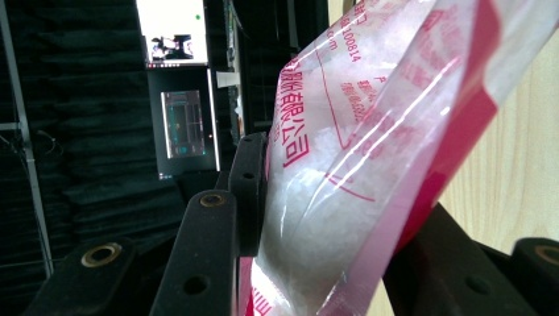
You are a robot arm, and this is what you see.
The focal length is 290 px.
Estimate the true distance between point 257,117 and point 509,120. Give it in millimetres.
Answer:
around 1658 millimeters
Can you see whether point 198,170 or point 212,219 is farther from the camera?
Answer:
point 198,170
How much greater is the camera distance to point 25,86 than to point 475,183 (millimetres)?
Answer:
around 1785 millimeters
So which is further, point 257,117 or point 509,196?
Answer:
point 257,117
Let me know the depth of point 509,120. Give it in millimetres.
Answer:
around 209 millimeters
